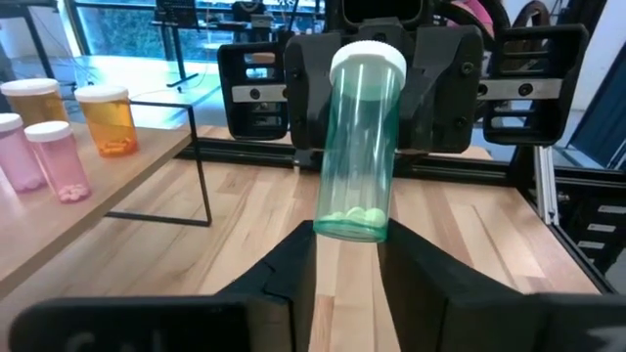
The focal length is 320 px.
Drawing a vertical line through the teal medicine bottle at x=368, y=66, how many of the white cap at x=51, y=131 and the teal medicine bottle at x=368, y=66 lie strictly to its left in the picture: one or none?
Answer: one
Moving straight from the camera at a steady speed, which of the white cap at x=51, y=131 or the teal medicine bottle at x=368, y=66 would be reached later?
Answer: the white cap
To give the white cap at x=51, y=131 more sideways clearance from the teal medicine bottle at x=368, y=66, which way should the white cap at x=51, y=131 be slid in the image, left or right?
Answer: left
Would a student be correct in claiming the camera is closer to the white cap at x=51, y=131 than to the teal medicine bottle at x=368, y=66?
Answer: no
